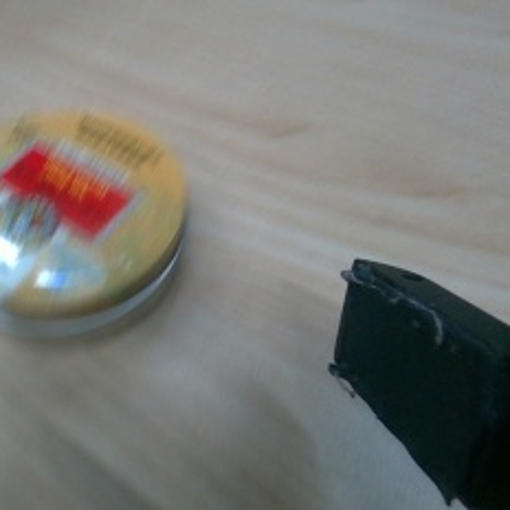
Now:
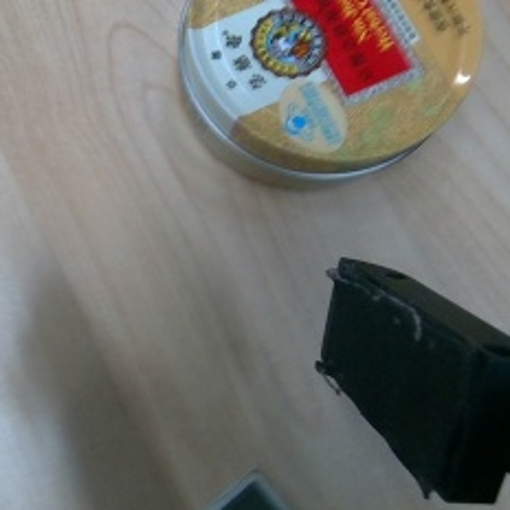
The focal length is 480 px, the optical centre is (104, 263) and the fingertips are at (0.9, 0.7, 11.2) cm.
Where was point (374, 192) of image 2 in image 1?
[181, 302]
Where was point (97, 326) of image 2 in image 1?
out of view
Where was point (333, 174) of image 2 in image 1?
[123, 304]
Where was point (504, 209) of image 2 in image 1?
[295, 266]
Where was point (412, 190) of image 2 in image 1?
[210, 285]
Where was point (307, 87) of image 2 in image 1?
[54, 248]
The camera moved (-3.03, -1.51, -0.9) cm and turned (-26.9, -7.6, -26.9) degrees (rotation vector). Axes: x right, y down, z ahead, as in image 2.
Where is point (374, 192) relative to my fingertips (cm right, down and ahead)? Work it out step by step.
Match in image 1: (181, 302)
Lens distortion: small
With the camera's turn undone = (181, 302) rotated by (26.9, 7.6, 26.9) degrees = (280, 124)
Disparity in x = 280 - 374 = -94 px
Pixels from centre = 280 - 104 = 176 px
Depth = (focal length * move right - pixels from centre * move ahead) / disparity = (480 * (-3.03) - 176 * (-0.9)) / (-94) = (-1454.4 - (-158.4)) / (-94) = -1296 / (-94) = 13.8 cm
Right of the camera = (x - centre x) * depth / focal length = (374 - 104) * 13.8 / 480 = 7.8 cm
Down from the camera = (y - centre y) * depth / focal length = (192 - 263) * 13.8 / 480 = -2.0 cm
From the fingertips = (right, down, depth) - fingertips = (7.8, -2.0, 13.8) - (0.9, 0.7, 11.2) = (6.9, -2.7, 2.6) cm
Between the fingers? no
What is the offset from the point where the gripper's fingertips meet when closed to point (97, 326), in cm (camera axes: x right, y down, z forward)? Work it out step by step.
Match in image 1: out of view, so can't triangulate
Estimated depth ≈ 13.0 cm
Right of the camera = (x - centre x) * depth / focal length = (97 - 104) * 13.0 / 480 = -0.2 cm
Down from the camera = (y - centre y) * depth / focal length = (326 - 263) * 13.0 / 480 = 1.7 cm
From the fingertips = (right, down, depth) - fingertips = (-0.2, 1.7, 13.0) - (0.9, 0.7, 11.2) = (-1.1, 1.0, 1.8) cm
Between the fingers? maybe
